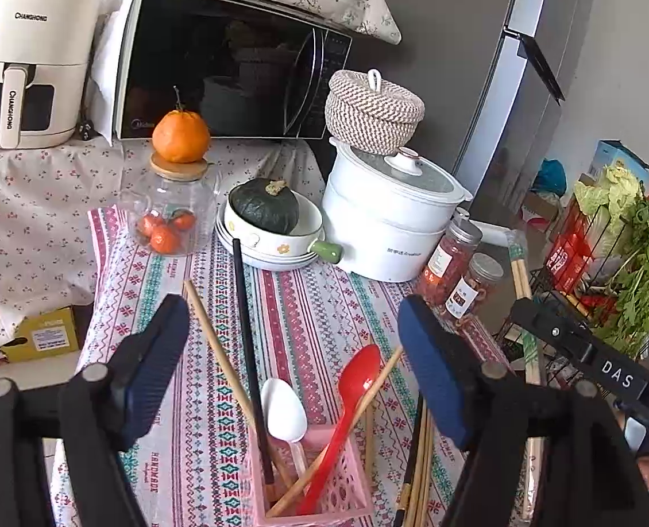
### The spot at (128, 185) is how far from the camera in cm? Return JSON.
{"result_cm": 53.7}

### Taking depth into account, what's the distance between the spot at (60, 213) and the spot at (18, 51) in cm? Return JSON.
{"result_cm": 28.2}

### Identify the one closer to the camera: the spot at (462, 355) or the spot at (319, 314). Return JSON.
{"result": "spot at (462, 355)"}

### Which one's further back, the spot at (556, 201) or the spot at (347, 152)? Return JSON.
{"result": "spot at (556, 201)"}

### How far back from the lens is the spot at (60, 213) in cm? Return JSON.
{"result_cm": 47.0}

